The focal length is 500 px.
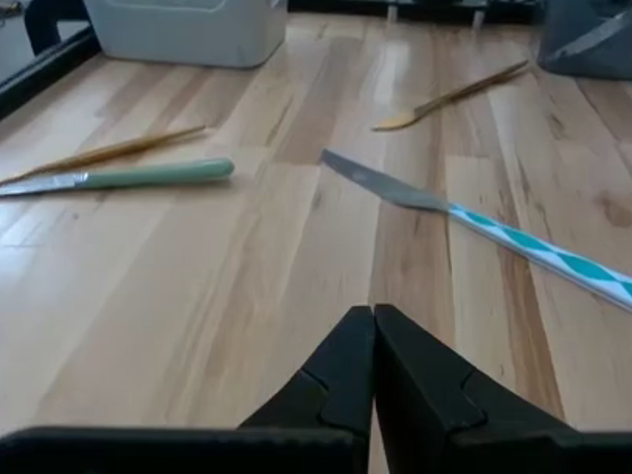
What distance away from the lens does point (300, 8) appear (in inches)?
26.42

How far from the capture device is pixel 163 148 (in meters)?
0.39

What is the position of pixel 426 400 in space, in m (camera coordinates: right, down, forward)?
(0.015, 0.022, 0.066)

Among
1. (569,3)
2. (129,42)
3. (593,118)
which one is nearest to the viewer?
(593,118)

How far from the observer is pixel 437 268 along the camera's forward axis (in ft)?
0.92

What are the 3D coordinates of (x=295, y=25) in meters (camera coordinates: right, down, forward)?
(-0.025, -0.261, 0.625)

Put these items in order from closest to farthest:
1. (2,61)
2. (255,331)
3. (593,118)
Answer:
(255,331)
(593,118)
(2,61)

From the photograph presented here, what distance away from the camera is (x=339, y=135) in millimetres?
402

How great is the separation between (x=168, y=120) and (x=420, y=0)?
0.38m

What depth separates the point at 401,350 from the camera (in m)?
0.08

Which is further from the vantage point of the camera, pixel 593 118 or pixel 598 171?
pixel 593 118

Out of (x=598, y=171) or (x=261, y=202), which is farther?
(x=598, y=171)

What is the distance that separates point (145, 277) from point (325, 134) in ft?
0.63

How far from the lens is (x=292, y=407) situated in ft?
0.20

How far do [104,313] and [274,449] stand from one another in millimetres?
248

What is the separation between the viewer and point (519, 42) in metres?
0.57

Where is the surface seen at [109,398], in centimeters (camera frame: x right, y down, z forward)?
(-9.0, 7.0, 22.0)

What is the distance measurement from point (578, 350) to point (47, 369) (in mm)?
249

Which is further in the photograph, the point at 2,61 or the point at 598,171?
the point at 2,61

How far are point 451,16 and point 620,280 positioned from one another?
1.567ft

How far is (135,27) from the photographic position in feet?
1.65

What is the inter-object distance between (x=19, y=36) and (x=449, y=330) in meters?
3.77

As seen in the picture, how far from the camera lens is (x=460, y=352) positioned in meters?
0.24
